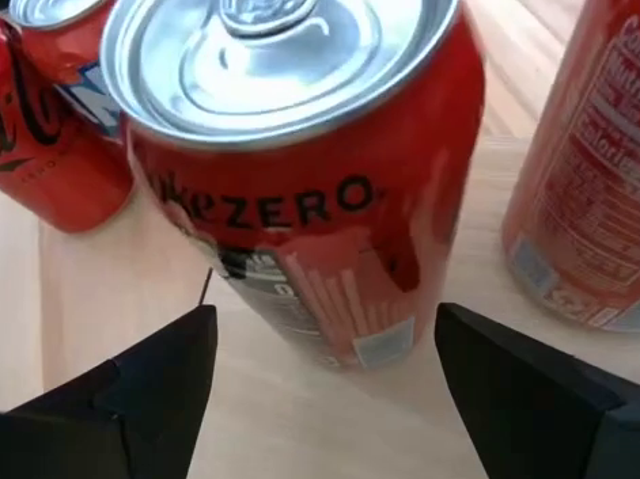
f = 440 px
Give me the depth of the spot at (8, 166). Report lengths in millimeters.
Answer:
Roughly 204 mm.
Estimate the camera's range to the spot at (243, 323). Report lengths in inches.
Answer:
The depth is 7.0 in.
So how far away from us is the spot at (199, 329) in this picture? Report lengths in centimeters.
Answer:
The depth is 8.8 cm.
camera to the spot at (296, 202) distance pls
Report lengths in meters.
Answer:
It's about 0.063 m away.
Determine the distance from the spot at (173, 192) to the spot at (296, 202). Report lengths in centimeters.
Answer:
I get 1.9 cm.
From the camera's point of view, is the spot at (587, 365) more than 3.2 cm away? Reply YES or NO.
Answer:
YES
